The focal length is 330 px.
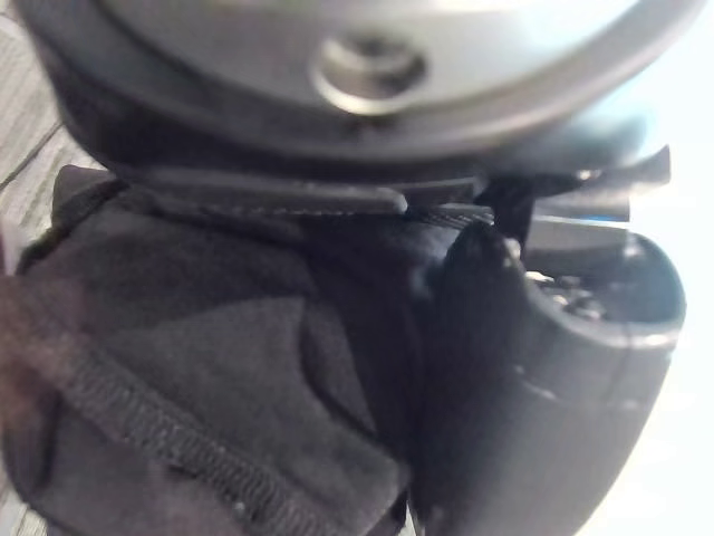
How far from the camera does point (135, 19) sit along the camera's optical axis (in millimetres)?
45

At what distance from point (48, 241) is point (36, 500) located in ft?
0.264

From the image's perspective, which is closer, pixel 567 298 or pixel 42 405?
pixel 567 298

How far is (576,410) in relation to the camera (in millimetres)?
58

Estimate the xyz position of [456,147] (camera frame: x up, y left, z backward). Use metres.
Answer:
(0.023, -0.014, -0.056)

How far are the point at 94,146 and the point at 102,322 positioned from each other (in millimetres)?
62

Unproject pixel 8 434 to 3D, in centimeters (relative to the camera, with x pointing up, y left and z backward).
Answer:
(-3.9, 9.4, -8.3)

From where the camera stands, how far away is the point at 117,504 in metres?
0.088

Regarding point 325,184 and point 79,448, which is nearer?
point 325,184

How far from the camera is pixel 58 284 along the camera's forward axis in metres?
0.103

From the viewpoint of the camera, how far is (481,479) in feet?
0.246

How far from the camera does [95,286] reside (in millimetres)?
104

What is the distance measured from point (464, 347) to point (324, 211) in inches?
1.71

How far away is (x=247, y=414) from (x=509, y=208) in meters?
0.087

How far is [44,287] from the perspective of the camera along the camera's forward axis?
0.333 ft

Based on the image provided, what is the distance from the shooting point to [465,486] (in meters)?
0.079

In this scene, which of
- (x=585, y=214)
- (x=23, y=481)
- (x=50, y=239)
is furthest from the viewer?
(x=50, y=239)
